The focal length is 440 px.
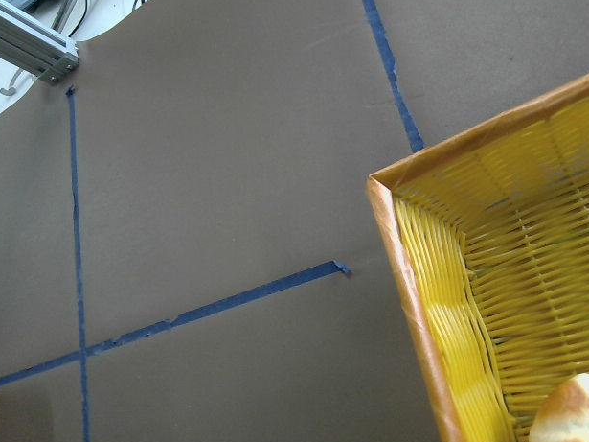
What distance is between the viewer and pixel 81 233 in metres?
0.520

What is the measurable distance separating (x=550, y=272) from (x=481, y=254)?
41mm

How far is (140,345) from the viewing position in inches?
17.21

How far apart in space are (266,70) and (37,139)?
0.380 m

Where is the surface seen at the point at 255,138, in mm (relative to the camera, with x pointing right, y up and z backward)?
(-37, 78, -420)

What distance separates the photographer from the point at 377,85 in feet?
1.204

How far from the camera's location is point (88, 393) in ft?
1.507

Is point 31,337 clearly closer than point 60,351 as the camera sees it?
No

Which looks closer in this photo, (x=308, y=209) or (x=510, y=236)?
(x=510, y=236)

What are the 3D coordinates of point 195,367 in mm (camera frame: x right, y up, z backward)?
(-89, -132, -399)

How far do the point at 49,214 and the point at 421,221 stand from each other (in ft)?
1.588

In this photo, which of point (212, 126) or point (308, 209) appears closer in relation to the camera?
point (308, 209)

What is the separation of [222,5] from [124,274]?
0.310 m

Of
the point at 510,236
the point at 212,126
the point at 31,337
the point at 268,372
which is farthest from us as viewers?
the point at 31,337

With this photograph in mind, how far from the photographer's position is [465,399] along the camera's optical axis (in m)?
0.239

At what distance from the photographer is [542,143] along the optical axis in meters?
0.255

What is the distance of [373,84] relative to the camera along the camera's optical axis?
369mm

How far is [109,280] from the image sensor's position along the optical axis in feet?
1.573

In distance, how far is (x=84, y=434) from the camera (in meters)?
0.449

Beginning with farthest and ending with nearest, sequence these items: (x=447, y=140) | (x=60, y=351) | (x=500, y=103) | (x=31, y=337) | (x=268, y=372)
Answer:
(x=31, y=337) > (x=60, y=351) > (x=268, y=372) > (x=500, y=103) > (x=447, y=140)

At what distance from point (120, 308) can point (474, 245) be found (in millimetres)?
353

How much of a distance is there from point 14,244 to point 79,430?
0.271 metres

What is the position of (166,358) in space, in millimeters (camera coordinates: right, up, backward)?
(-121, -129, -418)
